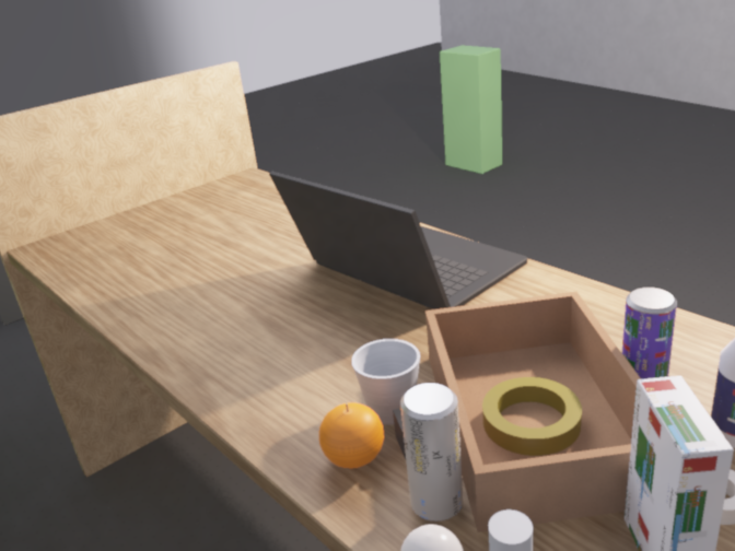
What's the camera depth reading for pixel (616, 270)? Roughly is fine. about 234 cm
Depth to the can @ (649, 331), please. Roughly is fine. about 76 cm
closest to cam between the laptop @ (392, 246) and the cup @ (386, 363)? the cup
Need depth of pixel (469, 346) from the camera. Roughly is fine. about 92 cm
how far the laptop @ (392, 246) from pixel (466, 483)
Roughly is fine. about 39 cm
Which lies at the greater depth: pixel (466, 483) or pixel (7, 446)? pixel (7, 446)
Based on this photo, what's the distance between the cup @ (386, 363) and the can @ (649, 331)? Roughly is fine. about 30 cm
